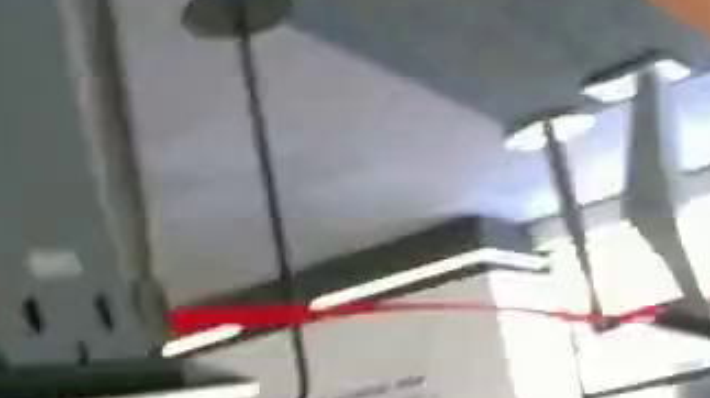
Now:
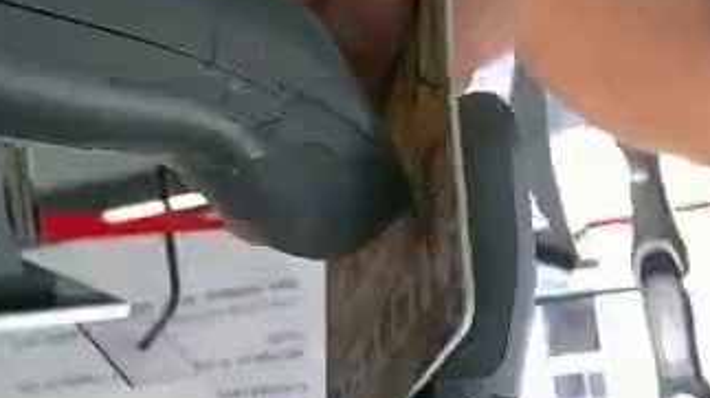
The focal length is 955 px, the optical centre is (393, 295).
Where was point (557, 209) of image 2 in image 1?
[689, 278]
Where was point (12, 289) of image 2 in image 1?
[139, 372]
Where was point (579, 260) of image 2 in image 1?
out of view
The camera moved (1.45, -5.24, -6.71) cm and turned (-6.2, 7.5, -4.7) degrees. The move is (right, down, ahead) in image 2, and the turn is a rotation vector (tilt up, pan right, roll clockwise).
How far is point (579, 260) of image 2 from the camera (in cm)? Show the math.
Same point in image 1: out of view, so can't triangulate
Depth: about 369.7 cm
